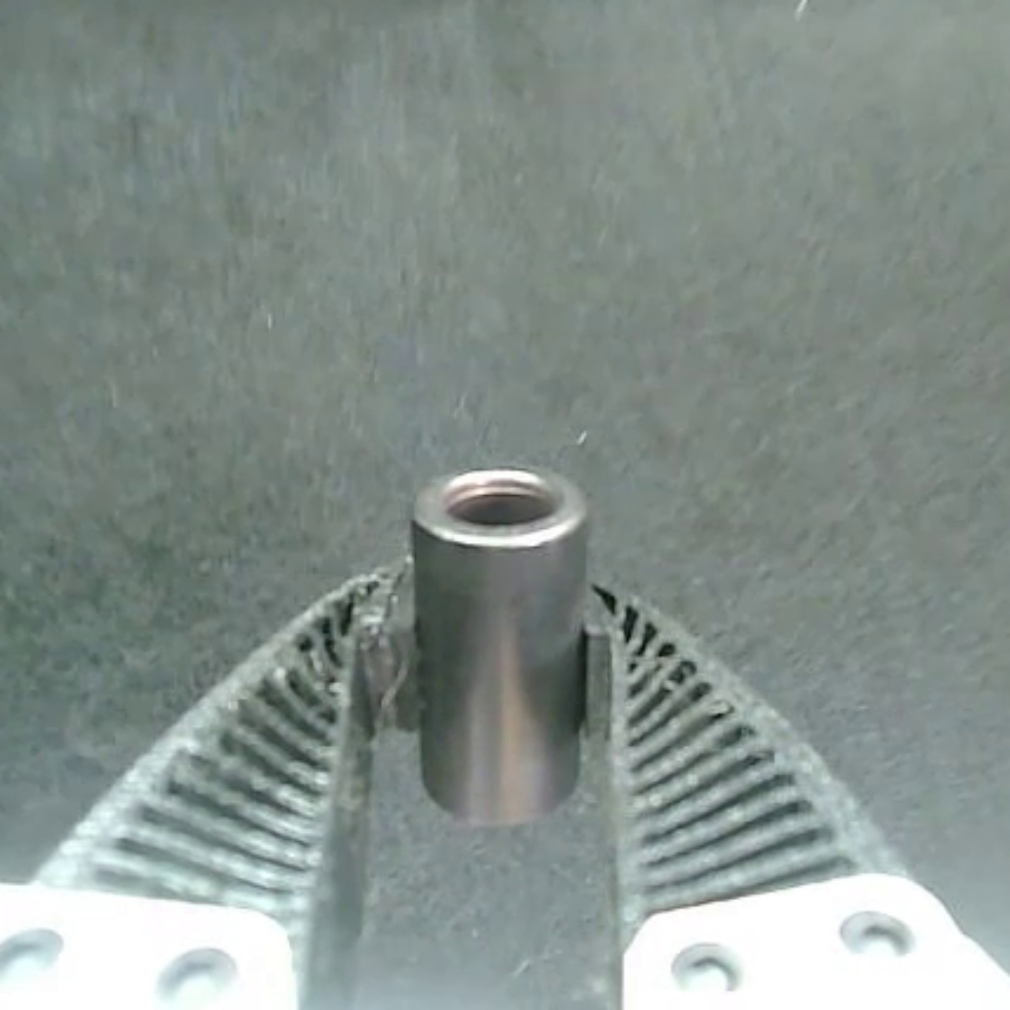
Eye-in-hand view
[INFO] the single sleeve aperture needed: 0.019 m
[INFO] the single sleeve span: 0.040 m
